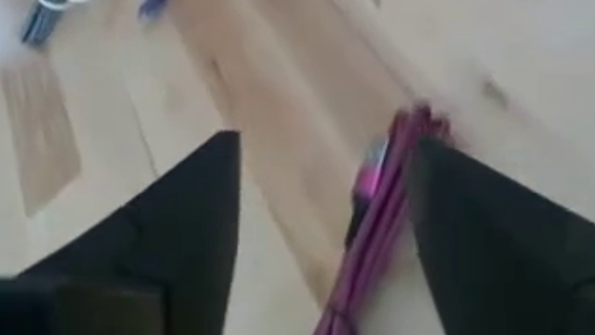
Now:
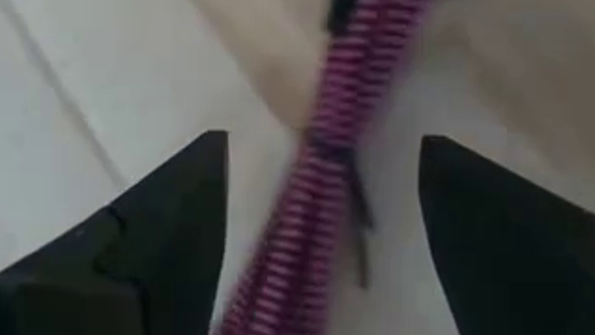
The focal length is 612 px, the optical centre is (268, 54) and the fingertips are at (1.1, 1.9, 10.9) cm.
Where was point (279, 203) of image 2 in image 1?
out of view
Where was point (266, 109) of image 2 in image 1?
[310, 293]
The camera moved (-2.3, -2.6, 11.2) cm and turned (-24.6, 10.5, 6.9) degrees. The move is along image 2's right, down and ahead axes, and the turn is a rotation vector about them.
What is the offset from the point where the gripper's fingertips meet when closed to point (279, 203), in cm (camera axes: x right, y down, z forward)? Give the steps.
Same point in image 1: out of view, so can't triangulate
Estimated depth ~ 12.0 cm
Right of the camera = (x - centre x) * depth / focal length = (279 - 268) * 12.0 / 612 = 0.2 cm
Down from the camera = (y - centre y) * depth / focal length = (203 - 54) * 12.0 / 612 = 2.9 cm
Offset = (right, down, depth) - fingertips = (0.2, 2.9, 12.0) - (1.1, 1.9, 10.9) = (-0.9, 1.0, 1.1) cm
If I closed now, would that point be between the fingertips? maybe
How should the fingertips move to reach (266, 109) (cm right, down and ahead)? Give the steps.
Same point in image 1: (310, 293)
Lens distortion: small
With the camera's turn undone = (310, 293) rotated by (24.6, -10.5, -6.9) degrees = (208, 20)
Shift in y = 20 - 109 = -89 px
Pixels from centre = 20 - 54 = -34 px
Depth = (focal length * move down - pixels from centre * move ahead) / shift = (612 * (-2.6) - (-34) * 11.2) / (-89) = (-1591.2 - (-380.8)) / (-89) = -1210.4 / (-89) = 13.6 cm
Right of the camera = (x - centre x) * depth / focal length = (266 - 268) * 13.6 / 612 = 0.0 cm
Down from the camera = (y - centre y) * depth / focal length = (109 - 54) * 13.6 / 612 = 1.2 cm
Offset = (right, down, depth) - fingertips = (0.0, 1.2, 13.6) - (1.1, 1.9, 10.9) = (-1.1, -0.7, 2.7) cm
If I closed now, would that point be between the fingertips? no
